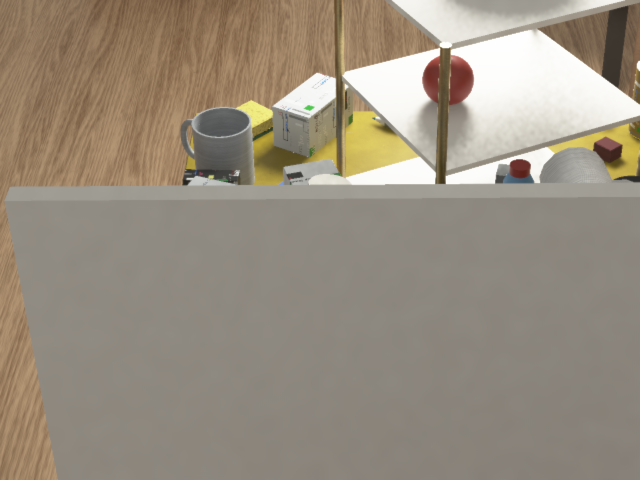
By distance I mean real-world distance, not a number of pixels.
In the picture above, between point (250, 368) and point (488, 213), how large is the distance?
0.25 metres

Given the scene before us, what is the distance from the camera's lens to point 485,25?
164.1 cm

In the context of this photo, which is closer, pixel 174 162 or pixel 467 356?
pixel 467 356

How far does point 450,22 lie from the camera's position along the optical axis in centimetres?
164.9

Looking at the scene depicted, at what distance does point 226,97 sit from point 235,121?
162.0 cm

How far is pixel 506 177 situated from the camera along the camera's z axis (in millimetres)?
1889

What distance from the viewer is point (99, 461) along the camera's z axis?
1.22m

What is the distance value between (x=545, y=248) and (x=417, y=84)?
85.5 cm

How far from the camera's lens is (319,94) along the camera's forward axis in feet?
6.92

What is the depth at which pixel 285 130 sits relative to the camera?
6.866ft

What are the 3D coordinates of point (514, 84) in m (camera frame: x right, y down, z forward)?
(0.273, -0.218, 1.886)

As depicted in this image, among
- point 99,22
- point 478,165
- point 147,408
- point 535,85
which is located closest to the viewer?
point 147,408

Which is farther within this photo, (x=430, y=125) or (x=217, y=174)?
(x=217, y=174)

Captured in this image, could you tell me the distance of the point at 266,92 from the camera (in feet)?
11.97

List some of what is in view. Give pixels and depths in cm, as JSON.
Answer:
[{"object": "mug", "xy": [219, 147], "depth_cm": 196.0}]

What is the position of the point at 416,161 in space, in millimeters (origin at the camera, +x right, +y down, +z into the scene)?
(148, -121, 2063)

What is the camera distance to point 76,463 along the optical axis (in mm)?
1220

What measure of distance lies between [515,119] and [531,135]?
0.04 m
